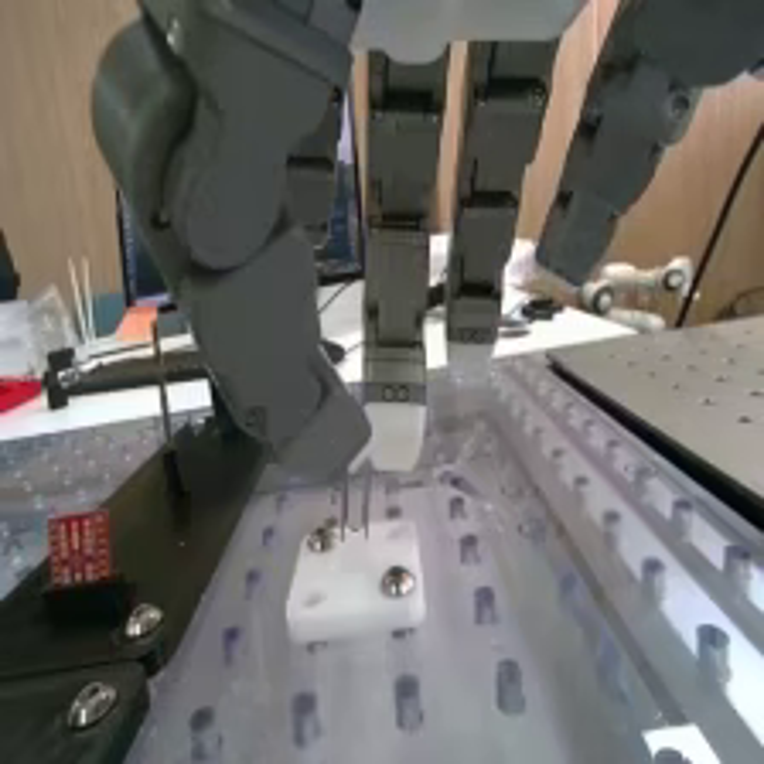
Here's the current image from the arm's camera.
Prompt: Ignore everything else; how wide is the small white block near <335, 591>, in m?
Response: around 0.039 m

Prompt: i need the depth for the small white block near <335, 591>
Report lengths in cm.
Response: around 13.4 cm

